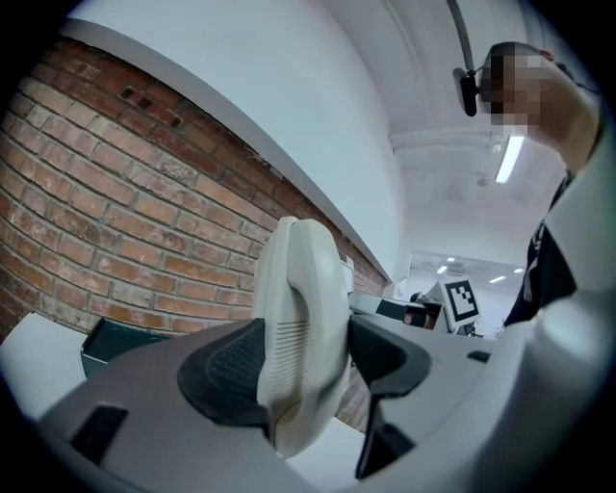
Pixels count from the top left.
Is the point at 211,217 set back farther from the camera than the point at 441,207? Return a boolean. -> false
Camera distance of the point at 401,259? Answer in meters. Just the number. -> 2.50
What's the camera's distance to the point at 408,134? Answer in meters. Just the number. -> 1.20
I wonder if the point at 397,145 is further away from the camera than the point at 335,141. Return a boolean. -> true
